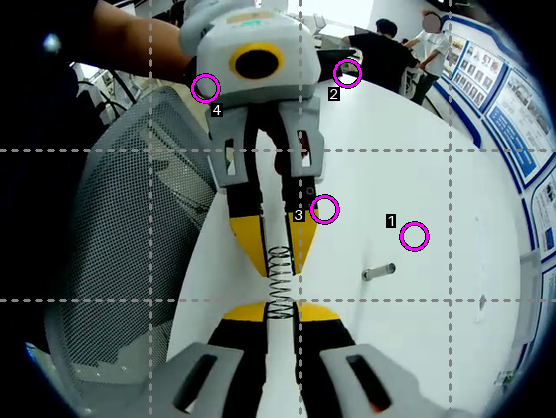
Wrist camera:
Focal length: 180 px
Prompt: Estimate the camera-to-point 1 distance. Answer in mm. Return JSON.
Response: {"result_mm": 239}

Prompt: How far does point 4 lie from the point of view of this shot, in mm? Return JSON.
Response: {"result_mm": 83}

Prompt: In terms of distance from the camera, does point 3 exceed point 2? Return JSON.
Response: {"result": false}

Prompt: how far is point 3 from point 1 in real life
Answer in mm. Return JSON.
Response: {"result_mm": 160}

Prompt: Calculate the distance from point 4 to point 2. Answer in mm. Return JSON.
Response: {"result_mm": 1882}

